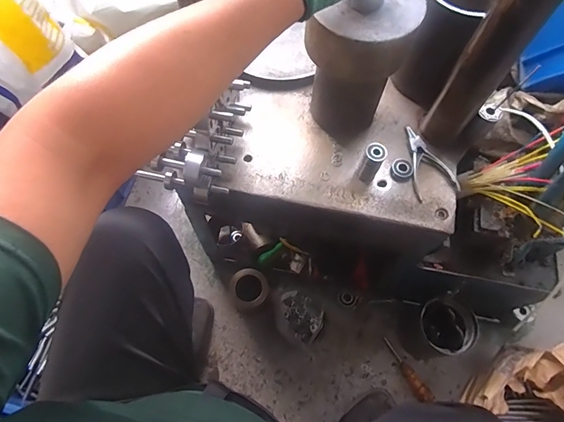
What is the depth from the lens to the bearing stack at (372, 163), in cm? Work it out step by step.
Opposite edges: (382, 144), (359, 179)
Real size across the view ≈ 6.7 cm
Apparent size = √((382 − 359)² + (179 − 144)²) = 42 px
Focal length ≈ 380 px
Distance = focal length × real size ÷ apparent size = 380 × 6.7 ÷ 42 = 60.6 cm
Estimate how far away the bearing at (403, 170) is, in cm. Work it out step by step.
Opposite edges: (401, 158), (401, 182)
Real size across the view ≈ 4.0 cm
Apparent size = 182 − 158 = 24 px
Distance = focal length × real size ÷ apparent size = 380 × 4.0 ÷ 24 = 63.3 cm
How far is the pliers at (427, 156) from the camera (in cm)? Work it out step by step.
Opposite edges: (405, 126), (460, 191)
Real size across the view ≈ 14.0 cm
Apparent size = √((460 − 405)² + (191 − 126)²) = 85 px
Distance = focal length × real size ÷ apparent size = 380 × 14.0 ÷ 85 = 62.6 cm
